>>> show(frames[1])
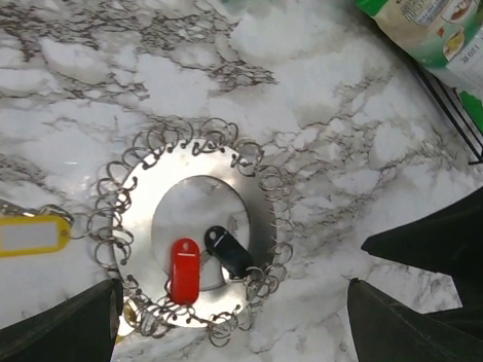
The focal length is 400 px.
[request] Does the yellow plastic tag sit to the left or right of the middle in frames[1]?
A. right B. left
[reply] B
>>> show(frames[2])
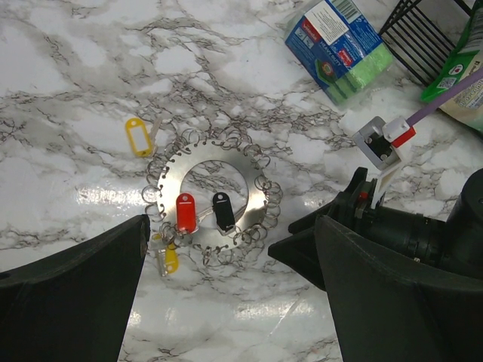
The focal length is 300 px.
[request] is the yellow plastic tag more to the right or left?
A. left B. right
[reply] A
